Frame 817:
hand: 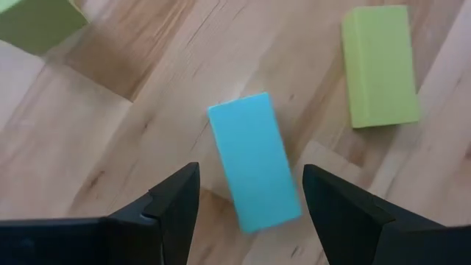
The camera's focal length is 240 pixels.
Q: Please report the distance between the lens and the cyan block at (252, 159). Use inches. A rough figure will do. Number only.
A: 4
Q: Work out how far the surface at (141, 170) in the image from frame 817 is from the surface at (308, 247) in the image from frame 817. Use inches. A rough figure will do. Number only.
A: 4
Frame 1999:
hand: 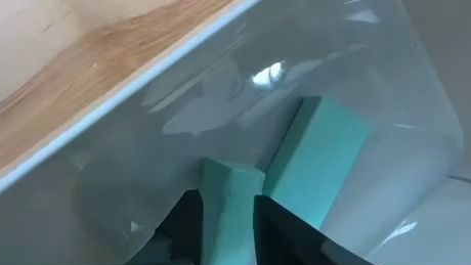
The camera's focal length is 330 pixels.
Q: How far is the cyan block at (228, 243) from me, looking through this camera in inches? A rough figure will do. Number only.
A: 5
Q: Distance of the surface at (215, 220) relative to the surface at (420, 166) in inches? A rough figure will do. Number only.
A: 5
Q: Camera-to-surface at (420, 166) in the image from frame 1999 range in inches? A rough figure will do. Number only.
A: 7
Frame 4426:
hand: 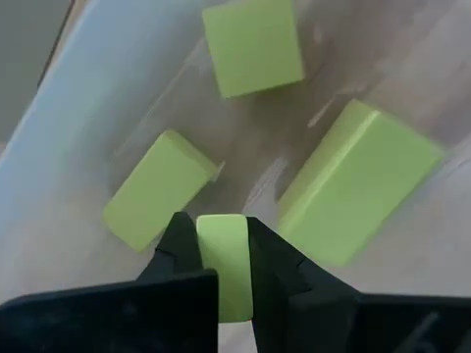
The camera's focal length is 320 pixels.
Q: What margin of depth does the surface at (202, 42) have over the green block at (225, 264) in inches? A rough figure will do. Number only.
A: 2
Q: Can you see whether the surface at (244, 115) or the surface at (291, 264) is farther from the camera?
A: surface at (244, 115)
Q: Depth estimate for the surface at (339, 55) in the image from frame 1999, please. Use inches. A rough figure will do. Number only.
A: 6
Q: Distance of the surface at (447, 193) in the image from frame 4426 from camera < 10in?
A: yes
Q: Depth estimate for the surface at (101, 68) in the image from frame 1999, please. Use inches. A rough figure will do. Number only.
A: 5
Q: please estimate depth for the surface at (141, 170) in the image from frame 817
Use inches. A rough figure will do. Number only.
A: 5
